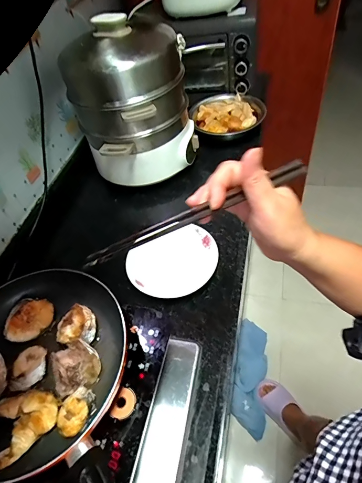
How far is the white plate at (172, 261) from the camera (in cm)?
68.9
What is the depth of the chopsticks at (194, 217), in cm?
31.9
